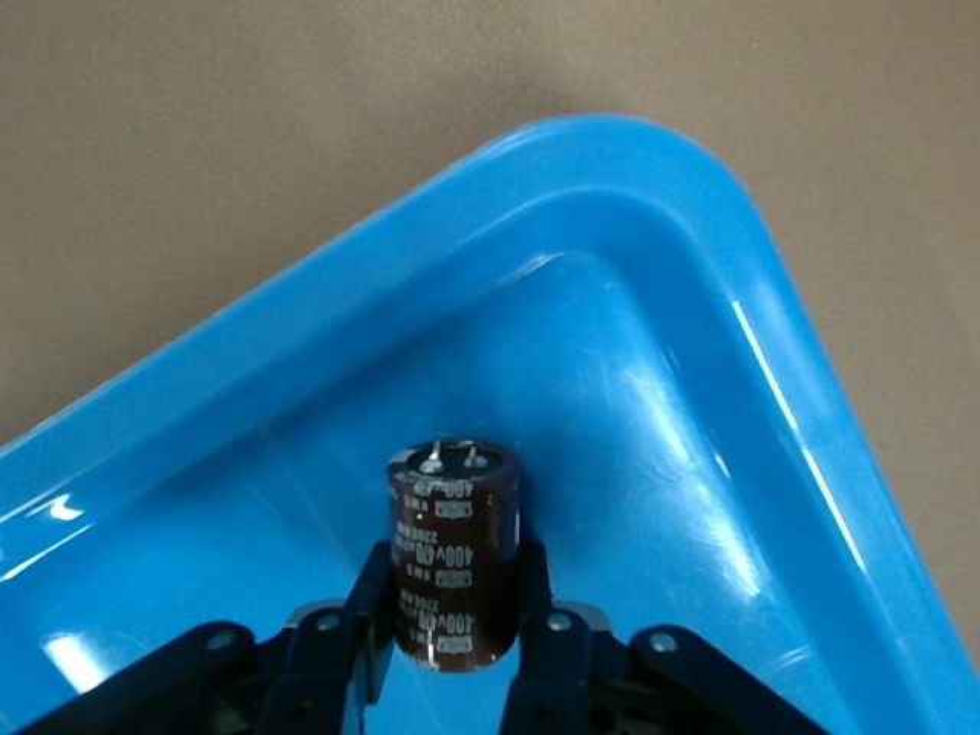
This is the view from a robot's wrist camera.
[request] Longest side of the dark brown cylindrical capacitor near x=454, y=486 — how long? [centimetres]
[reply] 5.2
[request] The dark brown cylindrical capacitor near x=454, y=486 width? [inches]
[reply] 1.1
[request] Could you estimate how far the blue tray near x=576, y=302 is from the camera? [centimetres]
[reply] 13.9
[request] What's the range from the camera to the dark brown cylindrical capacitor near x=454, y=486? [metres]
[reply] 0.124
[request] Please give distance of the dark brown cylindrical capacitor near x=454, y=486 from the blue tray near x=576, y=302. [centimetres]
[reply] 5.1
